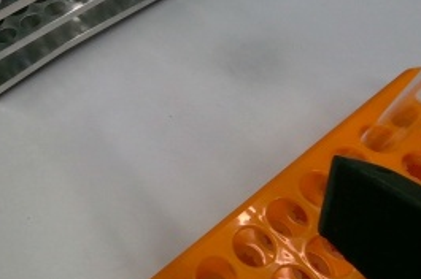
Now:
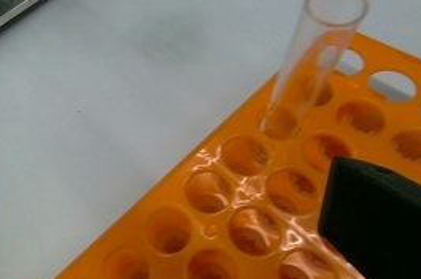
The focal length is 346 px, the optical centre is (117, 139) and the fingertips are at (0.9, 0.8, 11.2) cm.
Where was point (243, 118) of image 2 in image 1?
[346, 130]
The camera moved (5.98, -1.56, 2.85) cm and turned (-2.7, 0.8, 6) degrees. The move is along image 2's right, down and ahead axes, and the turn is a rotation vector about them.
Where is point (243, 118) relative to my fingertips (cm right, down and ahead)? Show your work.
Same point in image 1: (346, 130)
Lens distortion: small
Without the rotation = (346, 130) rotated by (2.7, -0.8, -6) degrees = (337, 90)
Shift in x = 337 − 243 = 94 px
Pixels from centre = 337 − 117 = 220 px
Depth = (focal length × move right − pixels from centre × move ahead) / shift = (346 × 5.98 − 220 × 2.85) / 94 = (2069.08 − 627) / 94 = 1442.08 / 94 = 15.3 cm
Right of the camera = (x − centre x) × depth / focal length = (243 − 117) × 15.3 / 346 = 5.6 cm
Down from the camera = (y − centre y) × depth / focal length = (118 − 139) × 15.3 / 346 = -0.9 cm
From the fingertips = (right, down, depth) − fingertips = (5.6, -0.9, 15.3) − (0.9, 0.8, 11.2) = (4.7, -1.7, 4.1) cm
Would closing now pinch that exact spot? no
